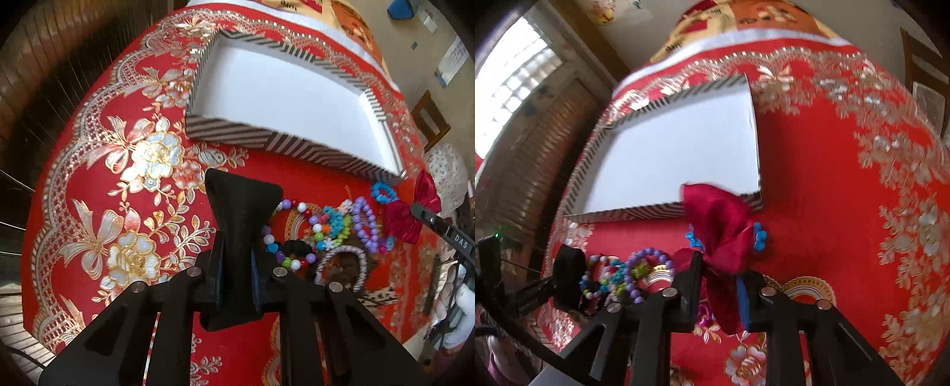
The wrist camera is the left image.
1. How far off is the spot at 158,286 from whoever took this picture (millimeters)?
74 millimeters
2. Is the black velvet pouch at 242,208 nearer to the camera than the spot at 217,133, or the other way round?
The black velvet pouch at 242,208
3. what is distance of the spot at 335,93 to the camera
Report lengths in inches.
10.4 inches
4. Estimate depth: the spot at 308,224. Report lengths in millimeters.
173 millimeters
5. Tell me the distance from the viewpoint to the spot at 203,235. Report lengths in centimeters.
15.0 centimeters
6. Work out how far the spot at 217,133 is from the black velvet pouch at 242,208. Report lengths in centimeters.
8.0 centimeters
